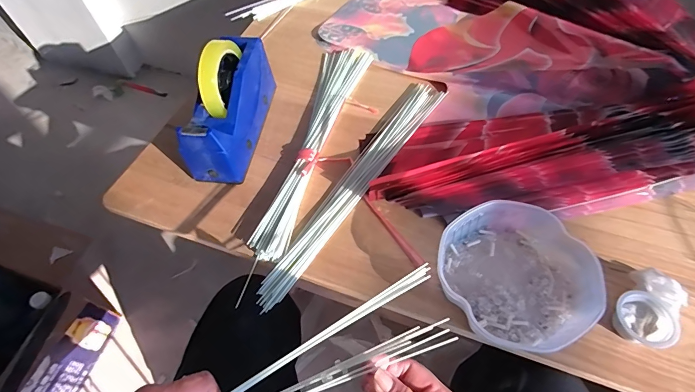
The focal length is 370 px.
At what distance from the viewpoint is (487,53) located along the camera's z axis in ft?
2.001

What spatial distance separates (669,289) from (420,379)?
0.288 metres

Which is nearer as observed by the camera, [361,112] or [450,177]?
[450,177]

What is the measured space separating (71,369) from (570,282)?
0.973m

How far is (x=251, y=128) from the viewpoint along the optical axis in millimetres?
516

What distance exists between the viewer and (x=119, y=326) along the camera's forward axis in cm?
91.6

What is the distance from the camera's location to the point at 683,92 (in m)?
0.501

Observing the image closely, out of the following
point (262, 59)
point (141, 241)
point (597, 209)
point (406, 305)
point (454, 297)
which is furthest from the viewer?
point (141, 241)

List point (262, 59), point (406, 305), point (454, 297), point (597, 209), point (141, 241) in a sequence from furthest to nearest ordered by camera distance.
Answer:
point (141, 241) → point (262, 59) → point (597, 209) → point (406, 305) → point (454, 297)

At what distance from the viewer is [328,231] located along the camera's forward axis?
1.494 feet

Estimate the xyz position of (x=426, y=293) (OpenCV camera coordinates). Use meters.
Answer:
(0.090, 0.110, 0.415)

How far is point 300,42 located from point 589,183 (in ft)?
1.700

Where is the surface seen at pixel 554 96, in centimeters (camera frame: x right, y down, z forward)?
(32.0, -15.3, 56.5)

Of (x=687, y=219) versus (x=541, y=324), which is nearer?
(x=541, y=324)

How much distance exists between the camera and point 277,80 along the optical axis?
0.611 metres

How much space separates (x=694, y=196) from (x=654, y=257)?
11.7 centimetres

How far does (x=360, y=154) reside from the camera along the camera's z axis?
518 mm

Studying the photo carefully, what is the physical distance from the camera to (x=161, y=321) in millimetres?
959

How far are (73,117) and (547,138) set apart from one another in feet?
4.840

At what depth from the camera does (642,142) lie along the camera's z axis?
0.463m

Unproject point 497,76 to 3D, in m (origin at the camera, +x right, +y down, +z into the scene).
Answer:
(0.240, -0.191, 0.587)

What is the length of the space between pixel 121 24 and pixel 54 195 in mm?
619

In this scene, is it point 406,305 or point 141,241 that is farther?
point 141,241
